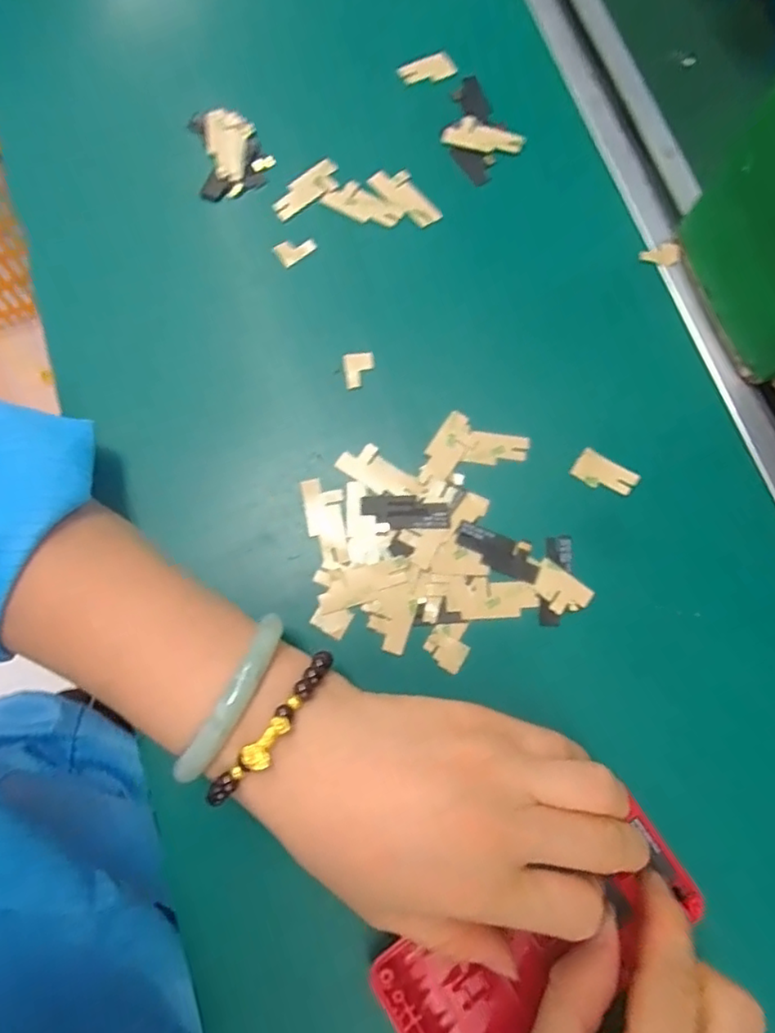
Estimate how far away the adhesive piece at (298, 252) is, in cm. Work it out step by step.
Opposite edges: (279, 261), (313, 239)
Actual span: about 2.0 cm
Span in pixels = sqrt((313 - 279)^2 + (261 - 239)^2) = 40 px
Focal length: about 610 px
Distance = focal length * actual span / span in pixels = 610 * 2.0 / 40 = 30.5 cm
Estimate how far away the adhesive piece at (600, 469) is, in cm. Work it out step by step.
Opposite edges: (576, 459), (632, 490)
Actual span: about 3.0 cm
Span in pixels = sqrt((632 - 576)^2 + (490 - 459)^2) = 64 px
Distance = focal length * actual span / span in pixels = 610 * 3.0 / 64 = 28.6 cm
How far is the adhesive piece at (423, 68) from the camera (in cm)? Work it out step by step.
Opposite edges: (401, 79), (453, 62)
Actual span: about 3.1 cm
Span in pixels = sqrt((453 - 401)^2 + (79 - 62)^2) = 55 px
Distance = focal length * actual span / span in pixels = 610 * 3.1 / 55 = 34.4 cm
